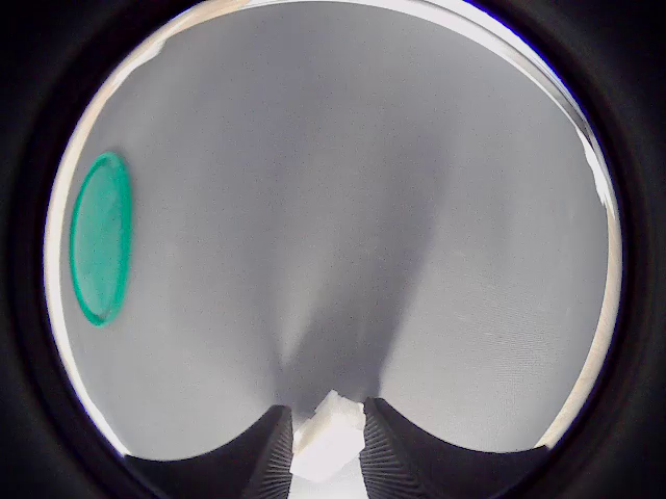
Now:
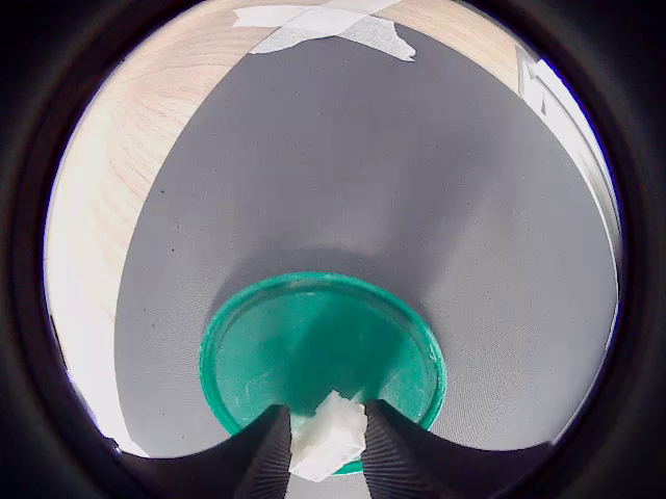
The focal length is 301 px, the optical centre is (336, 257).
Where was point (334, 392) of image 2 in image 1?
moved
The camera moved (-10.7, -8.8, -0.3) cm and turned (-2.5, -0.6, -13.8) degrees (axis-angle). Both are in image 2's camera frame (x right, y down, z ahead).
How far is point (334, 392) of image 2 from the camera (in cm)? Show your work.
Same point in image 1: it moved, so can't triangulate
Depth ≈ 8.9 cm
